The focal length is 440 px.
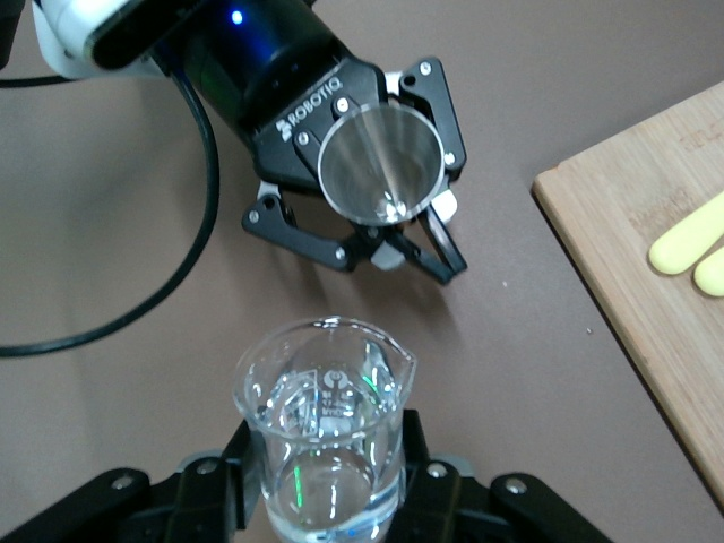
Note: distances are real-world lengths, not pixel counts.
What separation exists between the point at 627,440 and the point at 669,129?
18.9 centimetres

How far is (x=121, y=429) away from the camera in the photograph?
326 mm

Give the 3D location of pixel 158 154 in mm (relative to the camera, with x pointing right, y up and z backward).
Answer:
(-174, 100, -367)

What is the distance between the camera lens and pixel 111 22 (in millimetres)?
158

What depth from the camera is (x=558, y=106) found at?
0.299 metres

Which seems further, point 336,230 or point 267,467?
point 336,230

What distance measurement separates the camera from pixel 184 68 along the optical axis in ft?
0.634

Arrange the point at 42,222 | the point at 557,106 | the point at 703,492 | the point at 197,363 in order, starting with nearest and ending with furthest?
the point at 703,492 < the point at 557,106 < the point at 197,363 < the point at 42,222

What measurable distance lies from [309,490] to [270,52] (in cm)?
15.8

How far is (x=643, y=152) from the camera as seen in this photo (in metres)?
0.266

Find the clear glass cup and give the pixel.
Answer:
[326, 431]

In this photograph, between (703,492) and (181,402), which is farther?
(181,402)

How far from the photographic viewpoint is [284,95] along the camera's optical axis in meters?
0.190

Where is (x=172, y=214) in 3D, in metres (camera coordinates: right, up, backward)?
(-0.155, 0.048, -0.353)

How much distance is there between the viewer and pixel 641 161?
26.5 centimetres

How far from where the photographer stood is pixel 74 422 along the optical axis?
33.6 centimetres

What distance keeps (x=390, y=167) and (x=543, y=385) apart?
174 millimetres

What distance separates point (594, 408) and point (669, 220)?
12.0cm
